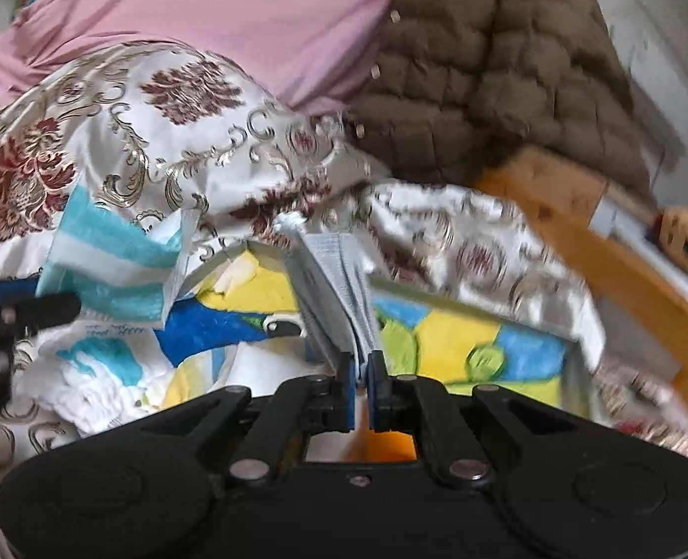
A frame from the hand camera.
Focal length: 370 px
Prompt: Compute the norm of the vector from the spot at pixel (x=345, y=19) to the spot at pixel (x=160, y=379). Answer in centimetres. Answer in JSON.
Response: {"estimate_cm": 88}

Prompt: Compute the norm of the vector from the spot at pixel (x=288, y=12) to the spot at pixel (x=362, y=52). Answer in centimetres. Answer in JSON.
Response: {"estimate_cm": 22}

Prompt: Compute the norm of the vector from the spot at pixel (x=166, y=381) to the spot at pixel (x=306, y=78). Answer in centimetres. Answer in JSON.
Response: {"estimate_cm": 77}

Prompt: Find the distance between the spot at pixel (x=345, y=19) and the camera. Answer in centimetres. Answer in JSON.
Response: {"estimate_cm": 76}

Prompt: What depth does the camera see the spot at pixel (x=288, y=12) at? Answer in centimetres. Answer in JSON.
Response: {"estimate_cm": 71}

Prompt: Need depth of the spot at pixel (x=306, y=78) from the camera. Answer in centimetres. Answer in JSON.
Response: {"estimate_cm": 80}

